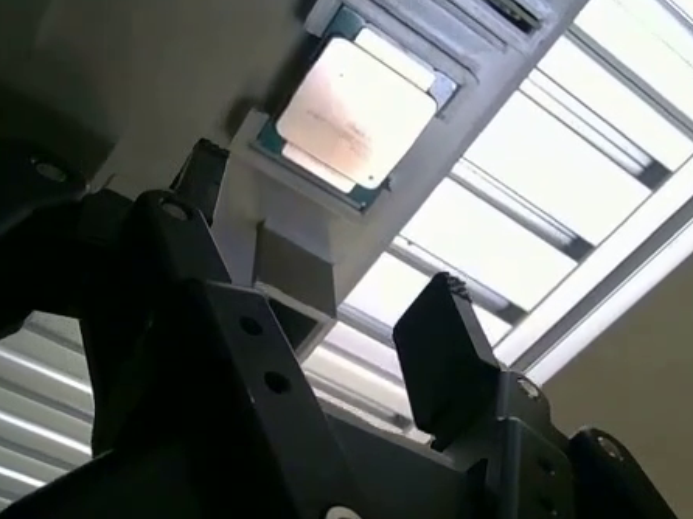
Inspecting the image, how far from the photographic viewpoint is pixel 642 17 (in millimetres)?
213

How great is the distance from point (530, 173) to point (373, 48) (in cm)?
8.5

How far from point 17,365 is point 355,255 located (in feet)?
0.54

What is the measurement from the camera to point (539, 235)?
0.843 ft

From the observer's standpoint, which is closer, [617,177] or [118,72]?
[118,72]

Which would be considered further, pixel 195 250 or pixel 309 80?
pixel 309 80

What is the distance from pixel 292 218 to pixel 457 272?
77 millimetres

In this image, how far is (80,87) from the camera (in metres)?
0.20

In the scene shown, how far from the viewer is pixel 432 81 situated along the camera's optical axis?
20.0 centimetres

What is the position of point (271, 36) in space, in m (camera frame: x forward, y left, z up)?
(0.198, 0.025, 0.072)

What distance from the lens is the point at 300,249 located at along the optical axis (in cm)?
23.8

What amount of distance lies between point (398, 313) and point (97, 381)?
0.19m

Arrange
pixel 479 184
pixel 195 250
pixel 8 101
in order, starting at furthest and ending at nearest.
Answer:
pixel 479 184 → pixel 8 101 → pixel 195 250

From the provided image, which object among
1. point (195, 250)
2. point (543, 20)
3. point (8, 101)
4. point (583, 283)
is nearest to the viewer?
point (195, 250)

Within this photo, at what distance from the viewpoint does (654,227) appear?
0.26 m

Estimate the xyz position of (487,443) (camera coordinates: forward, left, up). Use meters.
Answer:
(0.102, -0.023, -0.030)

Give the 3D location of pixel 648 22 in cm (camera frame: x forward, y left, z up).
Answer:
(21.4, -10.2, 8.1)

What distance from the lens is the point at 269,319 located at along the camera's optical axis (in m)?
0.09

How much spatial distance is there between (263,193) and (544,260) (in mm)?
121

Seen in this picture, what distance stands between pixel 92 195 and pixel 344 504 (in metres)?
0.07

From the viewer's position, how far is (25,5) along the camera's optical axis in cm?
16.7

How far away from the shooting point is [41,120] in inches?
8.09
